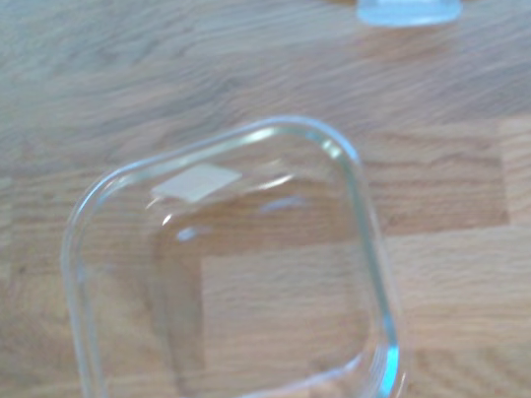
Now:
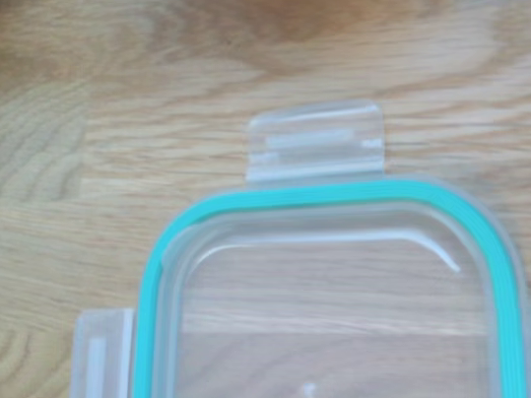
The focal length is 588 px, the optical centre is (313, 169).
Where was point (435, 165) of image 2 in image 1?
out of view
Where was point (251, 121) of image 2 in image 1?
out of view
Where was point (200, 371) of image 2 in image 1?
out of view
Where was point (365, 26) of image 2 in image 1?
out of view
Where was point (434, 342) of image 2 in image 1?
out of view
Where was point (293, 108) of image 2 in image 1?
out of view
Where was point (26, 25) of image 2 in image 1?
out of view
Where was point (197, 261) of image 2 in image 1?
out of view
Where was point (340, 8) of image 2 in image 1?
out of view
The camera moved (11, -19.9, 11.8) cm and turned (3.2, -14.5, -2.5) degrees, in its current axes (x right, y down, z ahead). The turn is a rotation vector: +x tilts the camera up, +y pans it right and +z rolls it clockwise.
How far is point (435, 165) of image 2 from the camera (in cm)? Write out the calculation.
Match in image 1: out of view, so can't triangulate
Depth: about 18.8 cm
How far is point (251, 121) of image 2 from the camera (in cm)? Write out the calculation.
Match in image 1: out of view, so can't triangulate
Depth: about 21.6 cm
